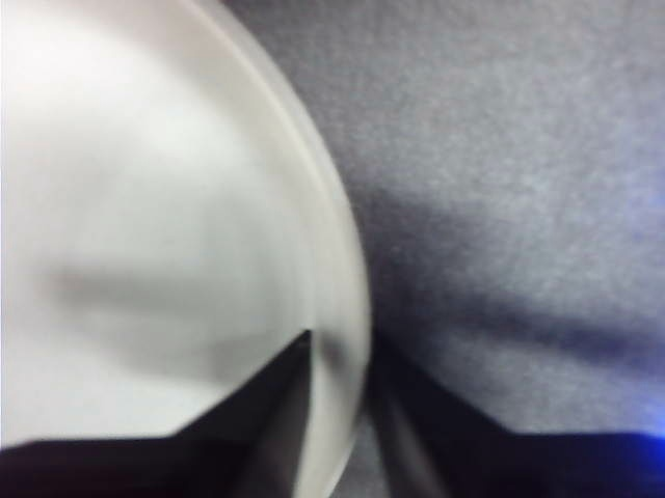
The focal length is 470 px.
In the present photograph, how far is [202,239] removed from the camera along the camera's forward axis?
136 millimetres

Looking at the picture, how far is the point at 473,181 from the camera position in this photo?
0.125 m

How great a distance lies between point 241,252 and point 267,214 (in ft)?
0.045

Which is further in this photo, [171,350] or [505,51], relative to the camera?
[171,350]

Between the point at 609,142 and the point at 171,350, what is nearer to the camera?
the point at 609,142

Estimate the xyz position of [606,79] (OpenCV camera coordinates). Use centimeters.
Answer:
(6.3, -4.0, 11.2)

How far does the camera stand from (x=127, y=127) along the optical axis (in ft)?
0.436

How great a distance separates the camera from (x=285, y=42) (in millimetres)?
128

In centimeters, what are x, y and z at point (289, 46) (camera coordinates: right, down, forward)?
(-1.4, -5.5, 12.8)

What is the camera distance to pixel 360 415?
12.8 centimetres

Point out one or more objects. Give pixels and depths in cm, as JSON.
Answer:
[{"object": "yellow plate", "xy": [156, 206], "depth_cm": 13.7}]

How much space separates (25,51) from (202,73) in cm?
5.2

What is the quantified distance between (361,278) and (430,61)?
6.0cm

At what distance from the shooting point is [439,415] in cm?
8.4

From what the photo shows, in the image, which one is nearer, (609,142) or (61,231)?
(609,142)

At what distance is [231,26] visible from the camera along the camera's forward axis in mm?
129

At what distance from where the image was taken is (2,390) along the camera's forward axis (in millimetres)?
157

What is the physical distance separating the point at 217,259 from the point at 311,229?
2.9cm
